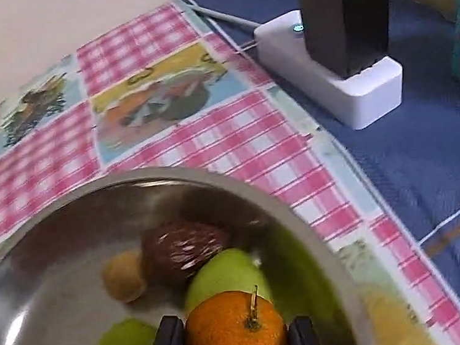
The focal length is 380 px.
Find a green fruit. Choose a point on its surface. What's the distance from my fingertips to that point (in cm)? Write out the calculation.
Where the fingertips would meet: at (235, 333), depth: about 12.9 cm
Green fruit: at (228, 269), depth: about 16.3 cm
Forward = object depth - fingertip depth = 16.3 - 12.9 = 3.4 cm
Right of the fingertips: about -0.3 cm
Down from the fingertips: about -1.9 cm
Distance = sqrt(forward^2 + right^2 + down^2) = sqrt(3.4^2 + (-0.3)^2 + (-1.9)^2) = 3.9 cm
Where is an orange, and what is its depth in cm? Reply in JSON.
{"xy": [235, 333], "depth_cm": 10.5}
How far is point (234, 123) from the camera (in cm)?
23.9
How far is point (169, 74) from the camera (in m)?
0.307
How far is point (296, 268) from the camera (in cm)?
16.6
